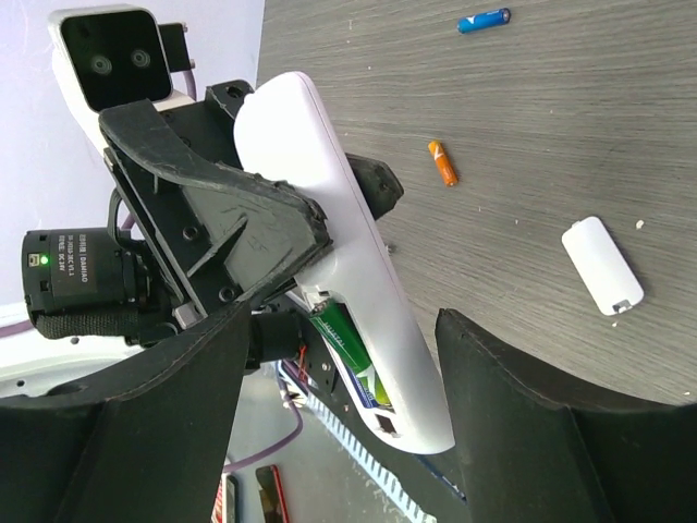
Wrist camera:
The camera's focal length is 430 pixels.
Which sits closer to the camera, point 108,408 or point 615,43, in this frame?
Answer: point 108,408
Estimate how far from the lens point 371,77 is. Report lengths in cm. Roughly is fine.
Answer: 44
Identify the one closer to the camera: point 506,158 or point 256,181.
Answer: point 256,181
